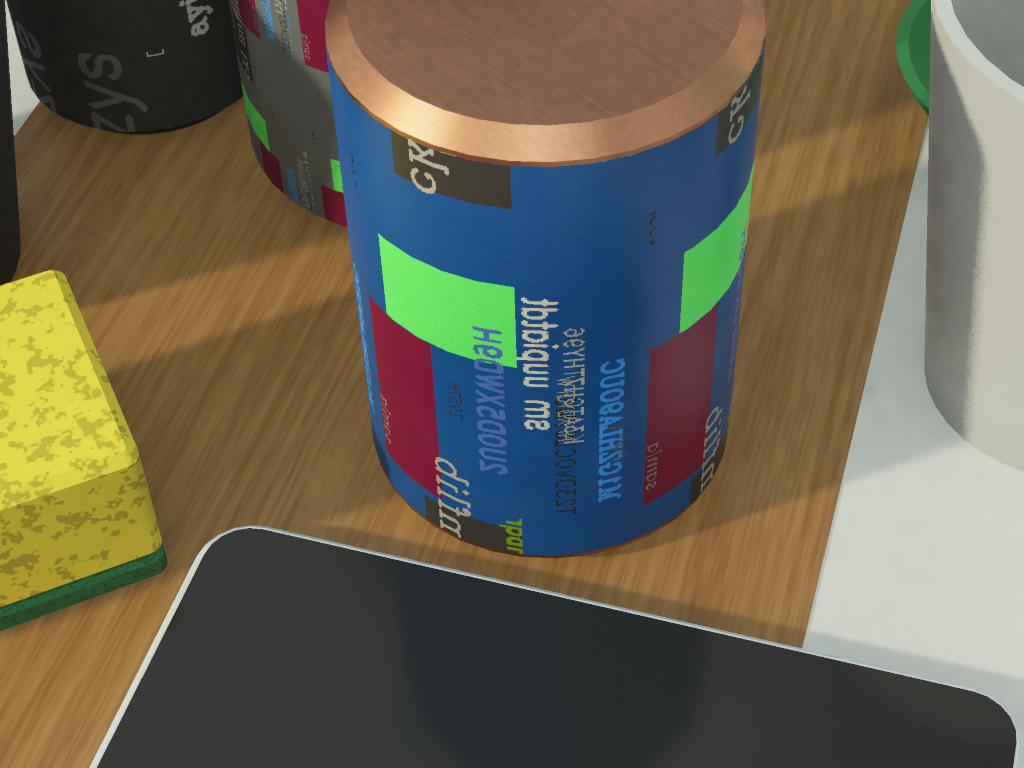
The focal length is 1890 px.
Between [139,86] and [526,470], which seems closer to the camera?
[526,470]

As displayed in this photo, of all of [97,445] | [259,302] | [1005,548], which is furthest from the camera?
[259,302]

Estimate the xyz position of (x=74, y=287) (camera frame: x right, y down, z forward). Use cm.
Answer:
(-9.9, -2.2, 42.8)

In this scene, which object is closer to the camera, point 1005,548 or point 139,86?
point 1005,548

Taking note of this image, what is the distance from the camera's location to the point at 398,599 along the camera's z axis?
358mm

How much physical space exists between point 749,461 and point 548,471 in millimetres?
58

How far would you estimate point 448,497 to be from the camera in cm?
36.4

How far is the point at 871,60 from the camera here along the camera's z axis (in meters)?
0.476

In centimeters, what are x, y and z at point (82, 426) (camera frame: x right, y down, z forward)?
(-8.0, 0.8, 35.2)

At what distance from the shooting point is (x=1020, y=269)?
342 mm

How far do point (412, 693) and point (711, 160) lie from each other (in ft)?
0.366

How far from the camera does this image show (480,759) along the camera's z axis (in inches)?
13.16

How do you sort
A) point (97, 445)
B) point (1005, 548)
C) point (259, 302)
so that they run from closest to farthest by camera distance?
point (97, 445), point (1005, 548), point (259, 302)

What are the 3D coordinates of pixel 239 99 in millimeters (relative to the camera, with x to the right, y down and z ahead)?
(-68, -71, 472)

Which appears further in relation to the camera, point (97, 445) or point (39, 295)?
point (39, 295)

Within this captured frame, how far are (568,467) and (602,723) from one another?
4.7 centimetres

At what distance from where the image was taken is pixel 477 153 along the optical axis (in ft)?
0.966

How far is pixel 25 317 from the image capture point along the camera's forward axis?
0.371m

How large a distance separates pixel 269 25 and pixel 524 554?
12.5 centimetres

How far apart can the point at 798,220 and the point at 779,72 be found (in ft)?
0.178

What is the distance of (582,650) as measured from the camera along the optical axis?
34.9 centimetres

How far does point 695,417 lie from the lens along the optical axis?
356mm

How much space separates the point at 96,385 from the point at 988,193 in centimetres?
16.8
